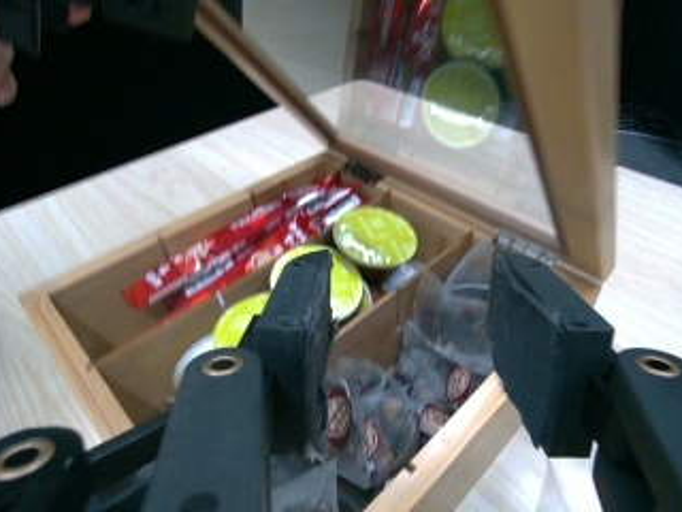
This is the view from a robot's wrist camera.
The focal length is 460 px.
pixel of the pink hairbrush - Not found.
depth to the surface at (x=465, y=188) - 28 cm.
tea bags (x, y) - (x=388, y=417)
